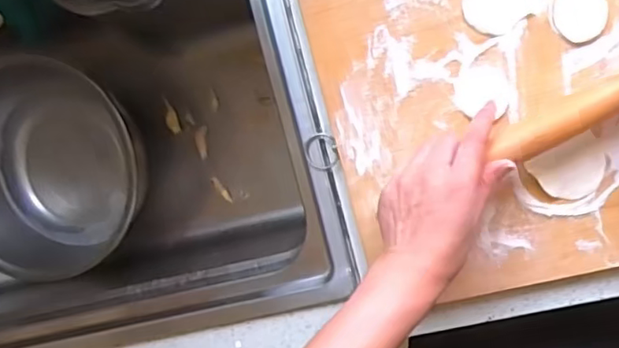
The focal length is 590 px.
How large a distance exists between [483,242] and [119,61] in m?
0.559

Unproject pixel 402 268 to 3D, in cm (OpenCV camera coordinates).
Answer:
(7.1, 7.1, 43.7)

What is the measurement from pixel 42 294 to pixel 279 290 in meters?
0.451

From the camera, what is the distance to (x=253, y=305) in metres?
0.609

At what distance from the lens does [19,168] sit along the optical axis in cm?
87.5

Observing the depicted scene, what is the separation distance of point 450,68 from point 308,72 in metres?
0.135

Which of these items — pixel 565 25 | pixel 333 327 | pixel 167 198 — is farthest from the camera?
pixel 167 198

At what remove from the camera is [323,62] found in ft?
1.765

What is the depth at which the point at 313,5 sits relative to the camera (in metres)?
0.532

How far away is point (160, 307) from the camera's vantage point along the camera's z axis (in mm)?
652

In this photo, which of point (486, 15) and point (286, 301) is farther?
point (286, 301)

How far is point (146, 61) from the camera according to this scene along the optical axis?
84.7 centimetres

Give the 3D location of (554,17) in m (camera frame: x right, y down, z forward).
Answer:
(0.205, -0.131, 0.473)

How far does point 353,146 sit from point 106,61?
0.444m

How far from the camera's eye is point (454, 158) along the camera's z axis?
44.4cm

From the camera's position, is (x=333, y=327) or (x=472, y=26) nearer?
(x=333, y=327)

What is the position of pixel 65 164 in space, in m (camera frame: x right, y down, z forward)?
(-0.313, -0.011, 0.859)

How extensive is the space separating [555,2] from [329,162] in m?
0.244

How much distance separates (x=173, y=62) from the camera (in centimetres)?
85.1

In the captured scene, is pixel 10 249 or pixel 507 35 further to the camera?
pixel 10 249

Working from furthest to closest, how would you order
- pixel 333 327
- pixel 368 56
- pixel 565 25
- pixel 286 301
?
pixel 286 301 > pixel 368 56 > pixel 565 25 > pixel 333 327

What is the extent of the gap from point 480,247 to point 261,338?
0.792 feet

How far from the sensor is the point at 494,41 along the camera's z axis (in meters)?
0.489
